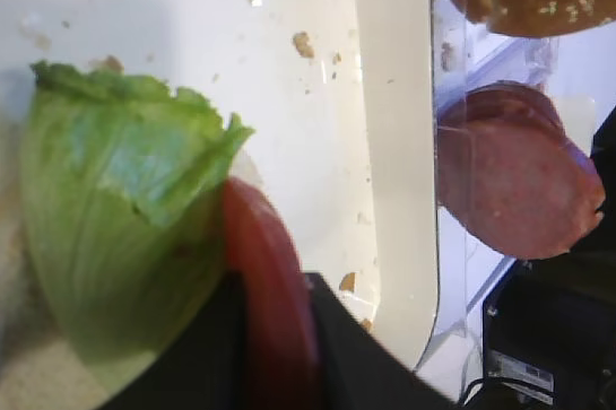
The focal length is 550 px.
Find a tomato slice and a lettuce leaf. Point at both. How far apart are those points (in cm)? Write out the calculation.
Tomato slice: at (267, 313), depth ≈ 9.5 cm
Lettuce leaf: at (116, 223), depth ≈ 10.8 cm
Difference across the image ≈ 3.3 cm
Depth difference = 10.8 - 9.5 = 1.3 cm
Distance = √(difference across the image² + depth difference²) = √(3.3² + 1.3²) = 3.5 cm
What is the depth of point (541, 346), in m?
0.45
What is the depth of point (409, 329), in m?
0.25
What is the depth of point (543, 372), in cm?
44.9
